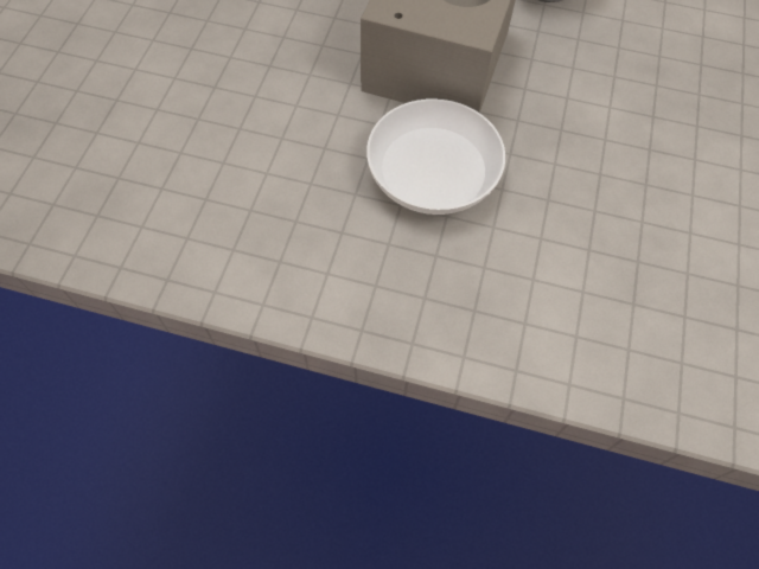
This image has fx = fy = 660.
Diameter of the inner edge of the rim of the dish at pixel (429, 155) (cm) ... 9
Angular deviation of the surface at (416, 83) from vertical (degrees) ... 0
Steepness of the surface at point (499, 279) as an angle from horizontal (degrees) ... 0
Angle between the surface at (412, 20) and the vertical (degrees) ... 90
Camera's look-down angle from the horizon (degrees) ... 63
